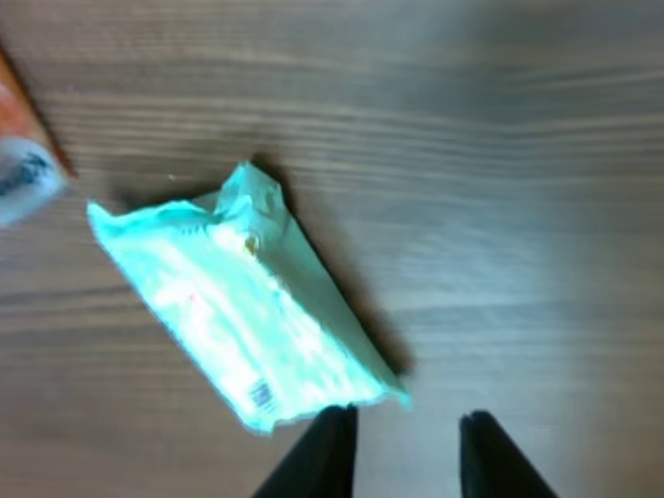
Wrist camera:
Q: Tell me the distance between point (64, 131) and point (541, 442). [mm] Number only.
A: 238
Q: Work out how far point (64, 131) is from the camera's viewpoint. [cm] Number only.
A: 23.2
